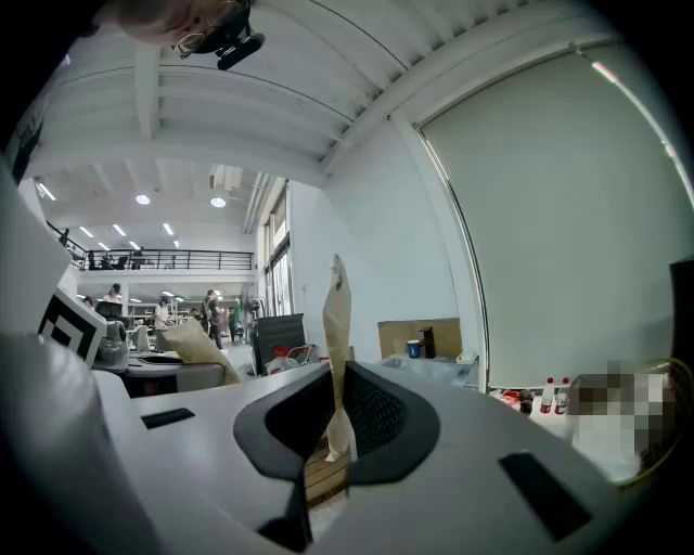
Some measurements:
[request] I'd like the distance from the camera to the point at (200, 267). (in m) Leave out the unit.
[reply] 4.43
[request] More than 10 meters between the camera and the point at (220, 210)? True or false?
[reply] False.
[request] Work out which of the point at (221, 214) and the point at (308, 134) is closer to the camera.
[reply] point at (308, 134)
